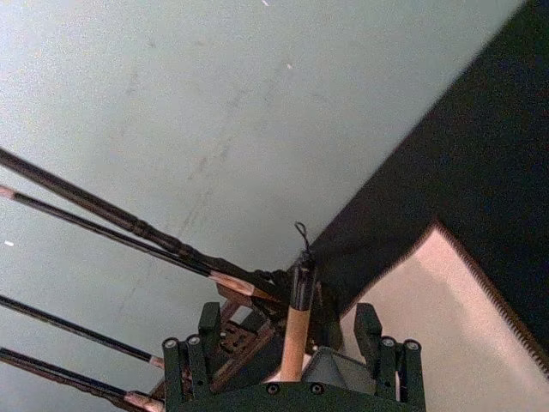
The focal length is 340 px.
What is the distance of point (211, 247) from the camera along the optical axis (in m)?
0.479

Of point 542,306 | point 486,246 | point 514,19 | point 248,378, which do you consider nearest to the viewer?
point 542,306

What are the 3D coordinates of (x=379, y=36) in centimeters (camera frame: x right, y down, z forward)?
(10.7, -17.0, 33.6)

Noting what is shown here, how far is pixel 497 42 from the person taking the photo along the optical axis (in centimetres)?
31.8

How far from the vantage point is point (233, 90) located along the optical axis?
36.5cm

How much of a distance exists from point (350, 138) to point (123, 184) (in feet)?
0.938

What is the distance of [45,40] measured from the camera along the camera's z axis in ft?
1.114

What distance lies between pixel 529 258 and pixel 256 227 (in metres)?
0.315

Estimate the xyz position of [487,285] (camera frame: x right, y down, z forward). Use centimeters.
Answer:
(13.5, 5.0, 21.0)

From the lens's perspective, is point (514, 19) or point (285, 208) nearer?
point (514, 19)

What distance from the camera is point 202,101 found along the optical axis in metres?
0.371

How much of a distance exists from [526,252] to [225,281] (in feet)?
0.674

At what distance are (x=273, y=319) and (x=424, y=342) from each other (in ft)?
0.376

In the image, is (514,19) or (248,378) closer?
(514,19)

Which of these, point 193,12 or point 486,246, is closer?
point 486,246

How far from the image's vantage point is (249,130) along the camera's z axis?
388 mm

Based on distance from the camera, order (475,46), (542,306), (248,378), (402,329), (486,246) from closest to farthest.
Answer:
(542,306), (486,246), (402,329), (475,46), (248,378)

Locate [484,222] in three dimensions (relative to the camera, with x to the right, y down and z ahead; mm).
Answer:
(148, 12, 235)

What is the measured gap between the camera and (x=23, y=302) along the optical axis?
1.781 ft

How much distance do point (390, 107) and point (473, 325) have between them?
24.7 centimetres

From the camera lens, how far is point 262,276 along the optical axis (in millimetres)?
305

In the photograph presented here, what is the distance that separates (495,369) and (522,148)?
0.499 feet

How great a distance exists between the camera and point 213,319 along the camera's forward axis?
0.149m
